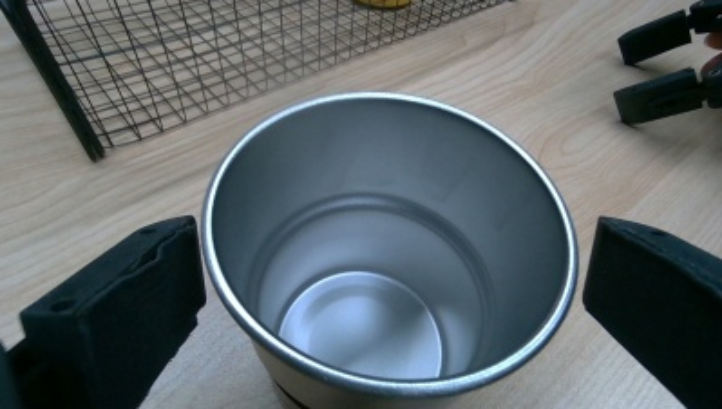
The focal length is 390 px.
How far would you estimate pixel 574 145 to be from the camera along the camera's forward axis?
0.778 ft

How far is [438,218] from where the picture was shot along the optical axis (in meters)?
0.123

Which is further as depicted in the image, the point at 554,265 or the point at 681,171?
the point at 681,171

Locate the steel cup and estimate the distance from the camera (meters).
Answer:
(388, 252), 0.138 meters

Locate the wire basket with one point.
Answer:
[198, 53]

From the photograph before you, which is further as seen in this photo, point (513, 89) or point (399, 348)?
point (513, 89)

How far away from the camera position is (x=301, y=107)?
0.100 m

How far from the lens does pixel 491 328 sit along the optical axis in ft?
0.354

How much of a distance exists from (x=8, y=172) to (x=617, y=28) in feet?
1.477

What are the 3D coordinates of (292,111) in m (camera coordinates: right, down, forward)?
(-0.017, -0.023, 0.098)

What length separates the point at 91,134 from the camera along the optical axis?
0.603 ft

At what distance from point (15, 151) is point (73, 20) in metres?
0.138

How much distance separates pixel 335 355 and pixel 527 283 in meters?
0.071

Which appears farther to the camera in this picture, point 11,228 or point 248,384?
point 11,228

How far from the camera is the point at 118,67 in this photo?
246 millimetres

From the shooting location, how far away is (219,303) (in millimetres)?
156

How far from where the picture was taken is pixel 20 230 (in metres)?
0.168

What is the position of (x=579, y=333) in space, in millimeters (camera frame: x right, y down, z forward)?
(89, 53, 159)

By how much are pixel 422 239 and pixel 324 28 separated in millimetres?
230
